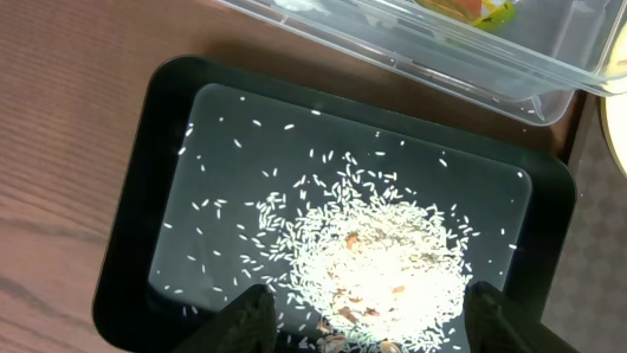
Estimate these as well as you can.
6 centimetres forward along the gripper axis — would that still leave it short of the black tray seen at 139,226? yes
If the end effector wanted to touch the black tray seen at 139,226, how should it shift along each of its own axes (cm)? 15.3 left, 7.7 down and 14.2 forward
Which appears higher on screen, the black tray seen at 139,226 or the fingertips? the black tray seen at 139,226
